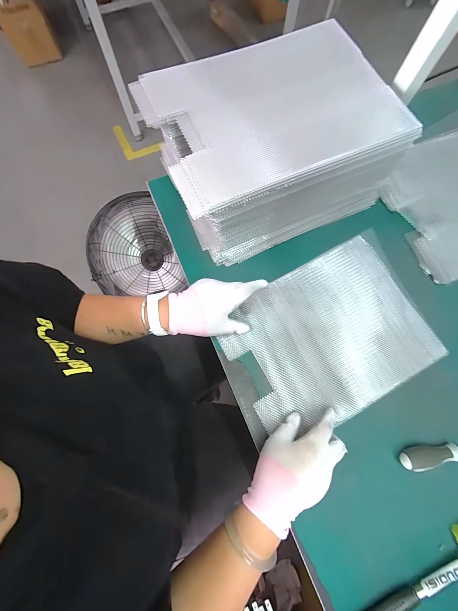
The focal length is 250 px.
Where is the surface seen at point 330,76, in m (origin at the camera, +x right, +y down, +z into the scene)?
(0.151, -0.341, 0.378)

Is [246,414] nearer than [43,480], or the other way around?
[43,480]

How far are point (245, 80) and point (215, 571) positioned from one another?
0.668 m

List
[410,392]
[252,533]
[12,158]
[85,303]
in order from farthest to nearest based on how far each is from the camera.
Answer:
[12,158] → [410,392] → [85,303] → [252,533]

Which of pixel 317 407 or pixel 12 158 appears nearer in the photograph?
pixel 317 407

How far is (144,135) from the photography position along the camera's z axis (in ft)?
4.820

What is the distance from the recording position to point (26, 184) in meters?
1.634

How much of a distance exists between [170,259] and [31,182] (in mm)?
1400

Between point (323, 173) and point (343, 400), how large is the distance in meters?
0.341

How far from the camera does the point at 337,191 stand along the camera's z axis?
0.422 metres

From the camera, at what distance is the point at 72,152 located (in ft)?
5.210

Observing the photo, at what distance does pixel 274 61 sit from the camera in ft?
1.275

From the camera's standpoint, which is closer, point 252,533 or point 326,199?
point 252,533

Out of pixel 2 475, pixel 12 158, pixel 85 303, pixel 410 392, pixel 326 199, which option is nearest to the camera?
pixel 2 475

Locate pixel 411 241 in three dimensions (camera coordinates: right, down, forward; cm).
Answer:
(34.1, -11.9, 47.4)

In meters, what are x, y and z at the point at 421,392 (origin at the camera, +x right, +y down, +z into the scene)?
(0.358, 0.163, 0.473)

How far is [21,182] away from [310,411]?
2.114 metres

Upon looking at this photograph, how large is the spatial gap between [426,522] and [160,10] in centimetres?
251.8

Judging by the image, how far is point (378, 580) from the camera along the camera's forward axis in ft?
1.145

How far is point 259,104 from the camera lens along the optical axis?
410 mm

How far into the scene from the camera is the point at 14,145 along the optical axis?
152.3cm

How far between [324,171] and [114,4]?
2.243 metres

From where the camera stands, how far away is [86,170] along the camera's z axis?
1.652 meters
